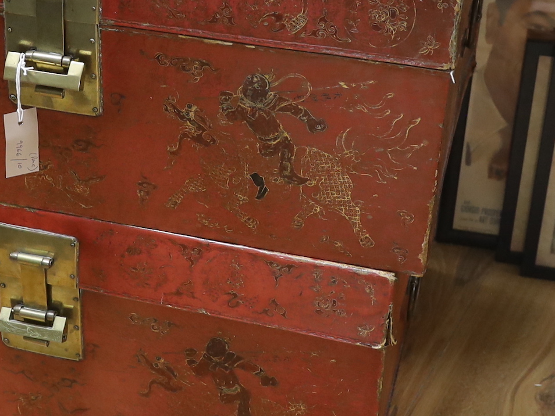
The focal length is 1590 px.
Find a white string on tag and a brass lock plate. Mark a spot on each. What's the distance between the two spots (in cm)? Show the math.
White string on tag: at (18, 85), depth ≈ 150.8 cm
Brass lock plate: at (54, 29), depth ≈ 148.7 cm
Difference across the image ≈ 6.2 cm
Depth difference = 150.8 − 148.7 = 2.1 cm
Total distance = √(difference across the image² + depth difference²) = √(6.2² + 2.1²) = 6.5 cm
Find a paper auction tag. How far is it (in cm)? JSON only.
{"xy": [21, 142], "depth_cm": 155.3}
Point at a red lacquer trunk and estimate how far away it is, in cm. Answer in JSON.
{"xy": [146, 179], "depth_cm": 153.5}
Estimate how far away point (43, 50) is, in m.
1.499
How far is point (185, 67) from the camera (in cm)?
146.8
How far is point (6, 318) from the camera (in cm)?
164.6
